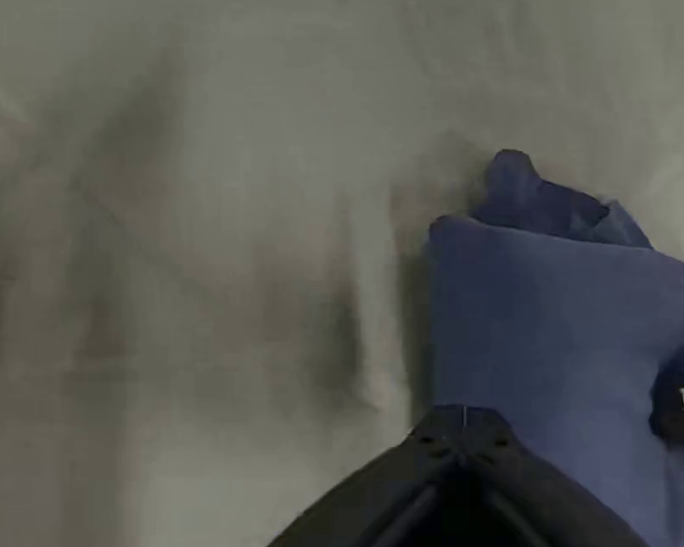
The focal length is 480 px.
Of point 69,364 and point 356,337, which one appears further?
point 356,337

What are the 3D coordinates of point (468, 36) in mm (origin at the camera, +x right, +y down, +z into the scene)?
(63, -126, 227)

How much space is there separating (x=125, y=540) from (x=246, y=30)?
17.4 centimetres

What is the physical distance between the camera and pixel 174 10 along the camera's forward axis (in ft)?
0.515

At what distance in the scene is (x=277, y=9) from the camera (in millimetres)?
177

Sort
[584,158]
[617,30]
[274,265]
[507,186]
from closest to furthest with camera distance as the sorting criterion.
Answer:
[274,265], [507,186], [584,158], [617,30]

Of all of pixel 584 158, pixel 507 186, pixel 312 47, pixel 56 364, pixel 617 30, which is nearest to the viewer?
pixel 56 364

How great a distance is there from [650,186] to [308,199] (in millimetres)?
261

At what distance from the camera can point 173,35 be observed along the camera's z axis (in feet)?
0.511

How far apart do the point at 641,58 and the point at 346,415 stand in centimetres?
40.3

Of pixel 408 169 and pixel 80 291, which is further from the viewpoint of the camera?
pixel 408 169

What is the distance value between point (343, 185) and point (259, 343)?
0.213 feet

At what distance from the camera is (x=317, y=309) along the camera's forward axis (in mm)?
160

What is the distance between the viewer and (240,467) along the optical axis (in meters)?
0.137

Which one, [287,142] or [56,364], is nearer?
[56,364]

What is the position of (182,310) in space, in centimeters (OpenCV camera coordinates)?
(-4.8, 1.2, 14.1)

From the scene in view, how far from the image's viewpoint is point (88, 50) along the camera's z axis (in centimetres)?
14.1

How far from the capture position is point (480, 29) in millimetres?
234

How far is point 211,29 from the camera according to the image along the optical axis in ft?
0.534

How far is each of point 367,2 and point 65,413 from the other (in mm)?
200

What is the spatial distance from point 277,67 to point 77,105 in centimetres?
7.5

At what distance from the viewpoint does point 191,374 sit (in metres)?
0.138

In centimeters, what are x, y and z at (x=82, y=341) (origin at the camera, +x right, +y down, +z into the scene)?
(-7.3, 2.0, 12.6)
